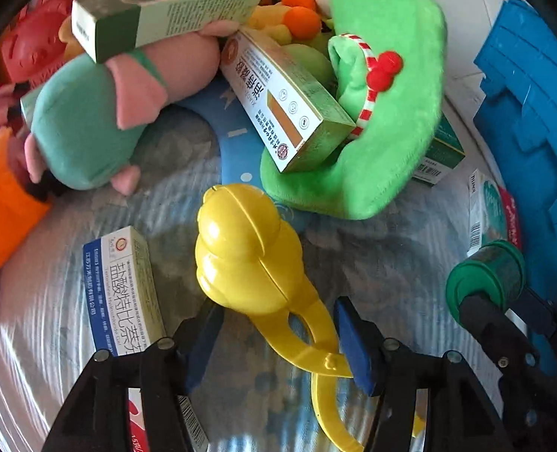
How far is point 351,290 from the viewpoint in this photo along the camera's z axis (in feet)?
0.41

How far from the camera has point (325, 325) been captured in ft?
0.30

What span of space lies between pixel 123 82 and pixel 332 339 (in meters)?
0.18

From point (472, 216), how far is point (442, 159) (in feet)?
0.23

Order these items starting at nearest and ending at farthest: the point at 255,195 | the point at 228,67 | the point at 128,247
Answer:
1. the point at 255,195
2. the point at 128,247
3. the point at 228,67

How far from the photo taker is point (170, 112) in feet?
0.58

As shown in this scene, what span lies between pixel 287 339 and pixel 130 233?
0.09 meters

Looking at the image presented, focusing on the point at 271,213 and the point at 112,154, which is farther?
the point at 112,154

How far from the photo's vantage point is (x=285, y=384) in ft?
0.33

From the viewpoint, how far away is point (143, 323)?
0.09 meters

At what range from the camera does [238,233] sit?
7.0 centimetres

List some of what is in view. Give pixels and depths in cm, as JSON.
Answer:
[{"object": "blue-and-white carton", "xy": [124, 286], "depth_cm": 9.0}]

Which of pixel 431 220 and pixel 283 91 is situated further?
pixel 431 220

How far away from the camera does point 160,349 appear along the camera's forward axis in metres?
0.07

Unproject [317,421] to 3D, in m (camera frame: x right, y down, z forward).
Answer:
(0.022, 0.106, 0.090)

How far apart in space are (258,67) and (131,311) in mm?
150

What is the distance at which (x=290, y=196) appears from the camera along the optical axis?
122mm

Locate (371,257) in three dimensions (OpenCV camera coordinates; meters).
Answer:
(0.058, 0.019, 0.135)
